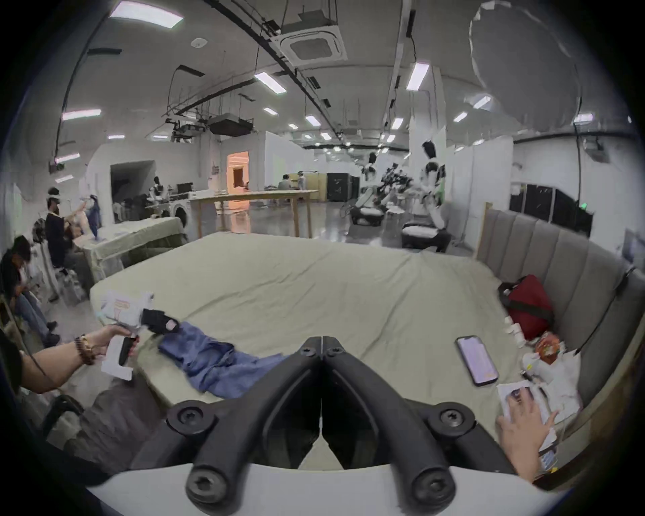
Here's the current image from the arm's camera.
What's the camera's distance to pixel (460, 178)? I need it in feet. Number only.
9.3
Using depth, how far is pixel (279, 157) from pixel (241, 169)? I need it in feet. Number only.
5.6
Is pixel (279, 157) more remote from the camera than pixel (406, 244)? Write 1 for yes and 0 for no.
1
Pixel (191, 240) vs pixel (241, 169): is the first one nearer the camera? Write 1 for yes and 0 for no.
1
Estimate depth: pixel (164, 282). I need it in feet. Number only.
2.1
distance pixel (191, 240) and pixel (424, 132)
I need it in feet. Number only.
21.3
